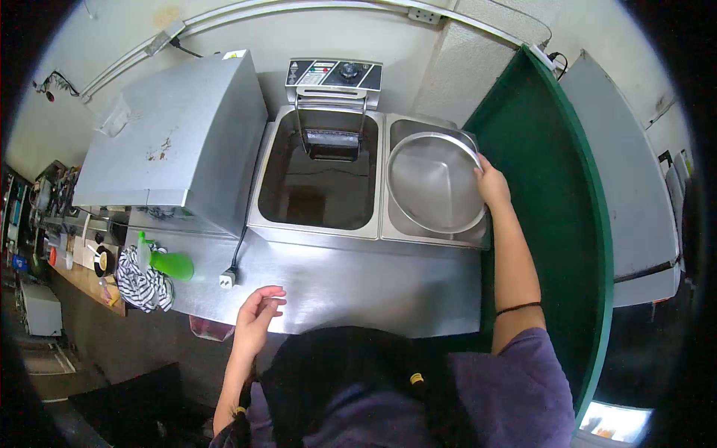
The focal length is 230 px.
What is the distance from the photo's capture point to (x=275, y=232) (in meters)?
0.56

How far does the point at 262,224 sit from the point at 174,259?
381mm

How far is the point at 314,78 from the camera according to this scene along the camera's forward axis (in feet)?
1.46

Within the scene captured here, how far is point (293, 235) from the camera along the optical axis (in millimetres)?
571

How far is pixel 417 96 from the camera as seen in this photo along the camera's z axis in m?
0.71

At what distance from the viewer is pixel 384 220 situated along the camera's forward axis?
451 mm

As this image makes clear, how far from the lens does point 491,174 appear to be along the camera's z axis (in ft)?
1.40

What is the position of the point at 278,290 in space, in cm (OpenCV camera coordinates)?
(-12.6, 10.4, 37.4)

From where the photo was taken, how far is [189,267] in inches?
21.06

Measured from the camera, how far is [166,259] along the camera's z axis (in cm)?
53.5

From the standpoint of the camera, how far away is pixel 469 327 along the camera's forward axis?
0.57 metres

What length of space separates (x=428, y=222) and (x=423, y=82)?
571mm

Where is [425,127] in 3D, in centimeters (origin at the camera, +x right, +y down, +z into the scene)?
(19.0, -26.5, 52.9)

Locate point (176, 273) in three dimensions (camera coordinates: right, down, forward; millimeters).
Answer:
(-517, 128, 527)
